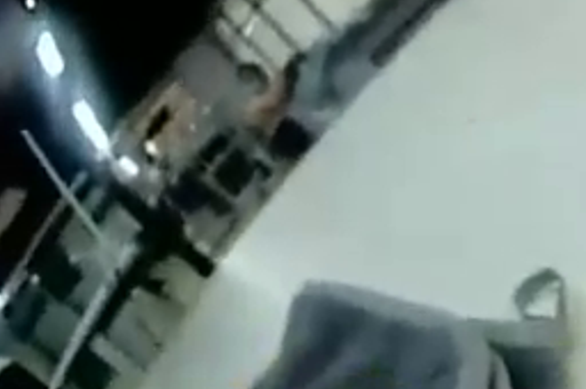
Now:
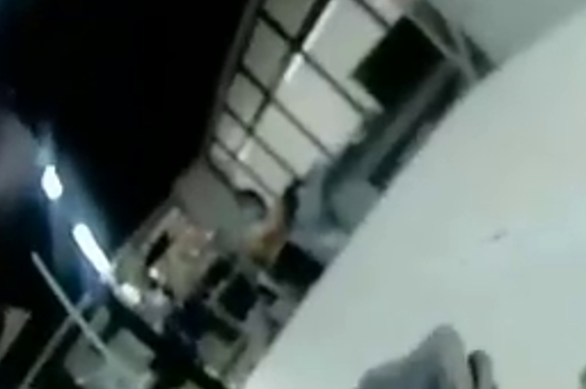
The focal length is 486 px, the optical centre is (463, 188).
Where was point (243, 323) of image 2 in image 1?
[237, 198]
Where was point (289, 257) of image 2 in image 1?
[286, 131]
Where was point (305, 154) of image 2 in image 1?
[310, 30]
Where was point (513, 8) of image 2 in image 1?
out of view
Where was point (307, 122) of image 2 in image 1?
out of view
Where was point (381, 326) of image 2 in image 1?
[354, 206]
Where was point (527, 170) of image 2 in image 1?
[515, 63]
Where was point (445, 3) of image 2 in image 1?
out of view
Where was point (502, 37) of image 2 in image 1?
out of view
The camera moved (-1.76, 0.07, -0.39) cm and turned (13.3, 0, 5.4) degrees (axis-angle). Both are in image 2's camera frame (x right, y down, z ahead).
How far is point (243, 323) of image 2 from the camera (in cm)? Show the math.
Match in image 1: (237, 198)
Lens distortion: too large to triangulate
Depth: about 457.7 cm
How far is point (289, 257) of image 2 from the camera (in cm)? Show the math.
Match in image 1: (286, 131)
Lens distortion: too large to triangulate
Depth: about 294.0 cm
